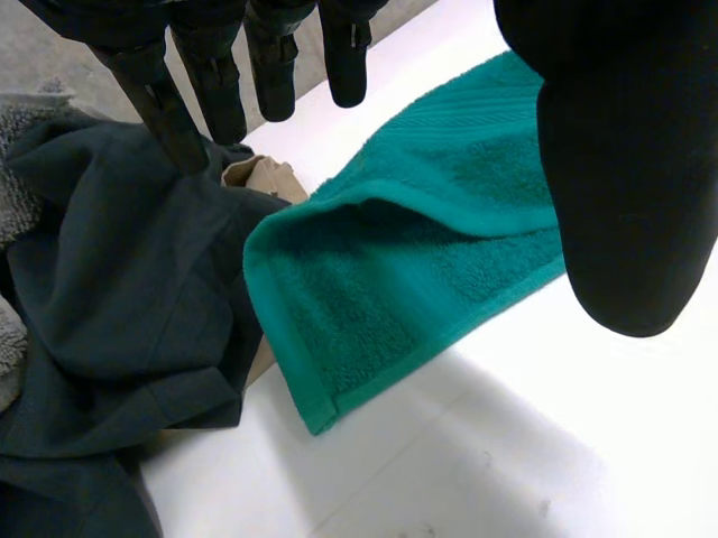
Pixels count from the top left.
Distance (the smooth dark navy cloth garment at pixel x=112, y=290, the surface at x=110, y=494) ... 3.8 in
sensor-to-surface at x=439, y=353 distance ... 8.3 in
the surface at x=149, y=234 depth (from camera) ... 9.3 in
the smooth dark navy cloth garment at pixel x=112, y=290 depth (from camera) ... 8.6 in
camera depth of the surface at x=122, y=146 ... 9.0 in
camera distance difference the surface at x=432, y=177 vs the surface at x=110, y=494 ... 1.8 in
